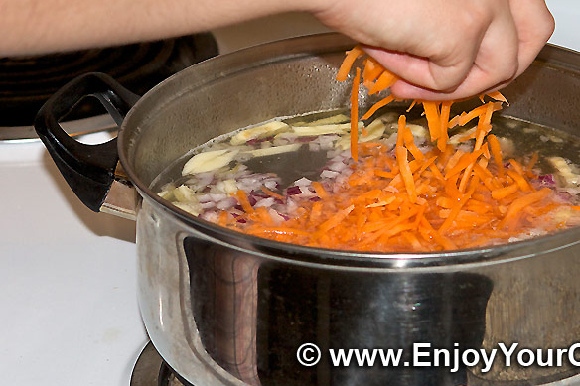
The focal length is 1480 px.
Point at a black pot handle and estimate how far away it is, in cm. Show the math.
Pixel: (78, 154)
Edge pixels: (82, 202), (86, 73)
Size in the image = sqrt((86 - 82)^2 + (202 - 73)^2) = 129 px
Real size ≈ 6.6 cm
Depth = focal length * real size / size in the image = 1480 * 6.6 / 129 = 75.7 cm
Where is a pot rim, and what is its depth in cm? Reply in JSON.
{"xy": [376, 259], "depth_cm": 63.3}
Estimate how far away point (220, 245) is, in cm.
66.6
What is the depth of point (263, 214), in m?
0.80
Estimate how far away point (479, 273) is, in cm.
65.0
